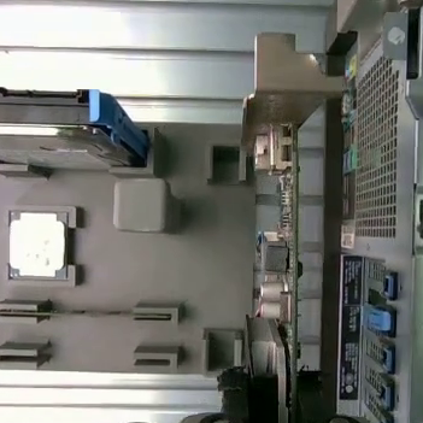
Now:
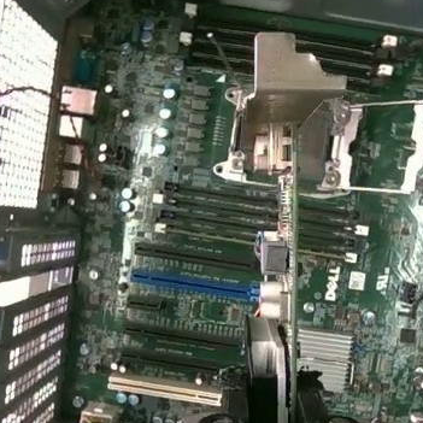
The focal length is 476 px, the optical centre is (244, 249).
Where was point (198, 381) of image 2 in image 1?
out of view
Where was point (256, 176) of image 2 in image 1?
out of view
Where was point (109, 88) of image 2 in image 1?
hidden
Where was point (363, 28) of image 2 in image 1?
out of view
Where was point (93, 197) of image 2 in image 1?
hidden
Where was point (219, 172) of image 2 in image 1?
out of view
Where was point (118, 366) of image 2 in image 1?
hidden
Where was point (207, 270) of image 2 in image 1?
out of view
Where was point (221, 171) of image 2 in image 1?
out of view
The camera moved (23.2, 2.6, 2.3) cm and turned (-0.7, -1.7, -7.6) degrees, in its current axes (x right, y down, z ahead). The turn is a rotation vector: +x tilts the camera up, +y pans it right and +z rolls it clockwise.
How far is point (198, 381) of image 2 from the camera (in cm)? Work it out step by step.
Match in image 1: out of view, so can't triangulate
Depth ≈ 35.2 cm
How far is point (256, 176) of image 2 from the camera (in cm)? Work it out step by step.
Match in image 1: out of view, so can't triangulate
Depth ≈ 35.2 cm
